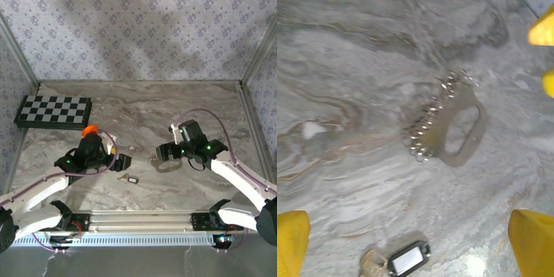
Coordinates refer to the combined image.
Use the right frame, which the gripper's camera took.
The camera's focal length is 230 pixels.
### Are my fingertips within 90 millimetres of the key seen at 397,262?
Nope.

